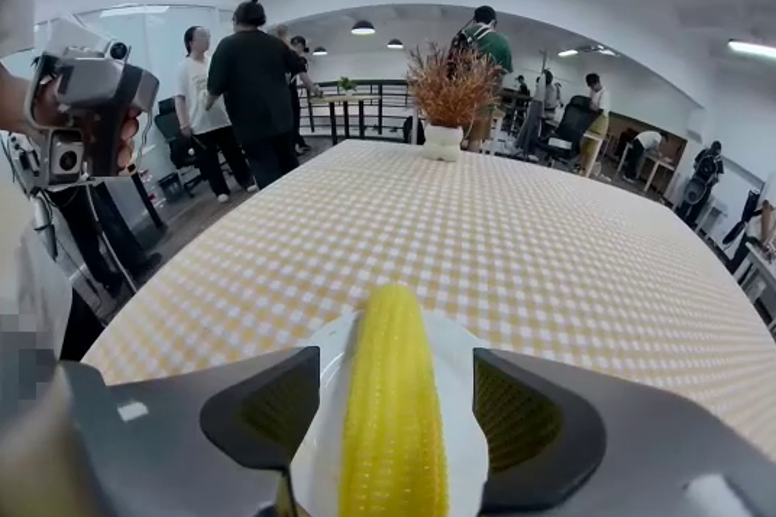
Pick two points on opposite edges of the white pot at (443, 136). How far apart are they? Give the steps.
Real size ≈ 8.4 cm
Edges: (424, 140), (459, 145)
Apparent size = sqrt((459 - 424)^2 + (145 - 140)^2) = 35 px
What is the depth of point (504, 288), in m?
0.22
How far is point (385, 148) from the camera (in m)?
0.59
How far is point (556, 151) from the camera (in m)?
2.16
